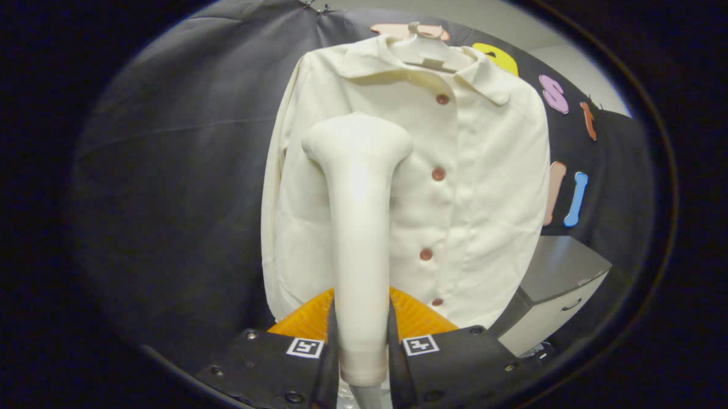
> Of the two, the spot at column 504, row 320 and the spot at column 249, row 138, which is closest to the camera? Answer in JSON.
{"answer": "spot at column 504, row 320"}
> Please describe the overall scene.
A cream garment with brown buttons hangs on a hanger before a dark fabric backdrop, and a gripper holds a pale, long-handled device in front of it. Colourful letter-like shapes are attached to the backdrop on the right. A cabinet with a grey top and a white front stands below them.
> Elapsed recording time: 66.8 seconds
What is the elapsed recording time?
The elapsed recording time is 66.8 seconds.
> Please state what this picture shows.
A gripper holds a white handheld device in front of a cream buttoned garment that hangs against a dark backdrop.
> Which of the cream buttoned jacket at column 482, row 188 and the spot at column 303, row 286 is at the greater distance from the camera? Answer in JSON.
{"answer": "spot at column 303, row 286"}
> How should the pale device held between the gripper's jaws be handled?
Grip its handle firmly but gently.
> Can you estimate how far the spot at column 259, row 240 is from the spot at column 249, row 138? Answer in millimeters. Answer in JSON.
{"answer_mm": 249}
